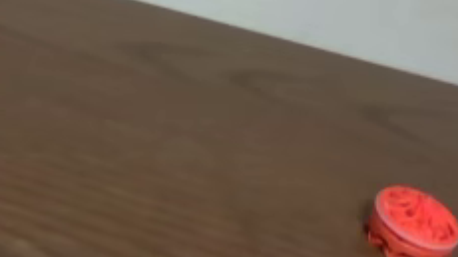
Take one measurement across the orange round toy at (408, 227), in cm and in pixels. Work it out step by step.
Real size: about 4.9 cm
Opposite edges: (372, 214), (456, 244)
Size in the image = sqrt((456 - 372)^2 + (244 - 214)^2) = 89 px
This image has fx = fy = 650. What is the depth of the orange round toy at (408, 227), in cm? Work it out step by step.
Depth = focal length * real size / size in the image = 650 * 4.9 / 89 = 35.8 cm
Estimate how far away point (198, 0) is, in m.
0.606
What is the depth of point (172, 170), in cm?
40.9
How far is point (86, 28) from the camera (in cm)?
54.3
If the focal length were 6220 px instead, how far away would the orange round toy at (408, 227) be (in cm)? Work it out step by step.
Depth = focal length * real size / size in the image = 6220 * 4.9 / 89 = 342.4 cm
